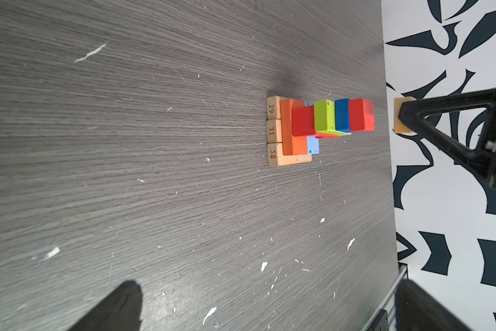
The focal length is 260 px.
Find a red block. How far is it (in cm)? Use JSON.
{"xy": [361, 107], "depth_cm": 26.2}
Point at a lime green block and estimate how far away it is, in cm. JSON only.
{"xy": [324, 109], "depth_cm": 26.2}
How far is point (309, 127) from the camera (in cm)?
27.7
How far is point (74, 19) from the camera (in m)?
0.165
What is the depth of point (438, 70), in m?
0.667
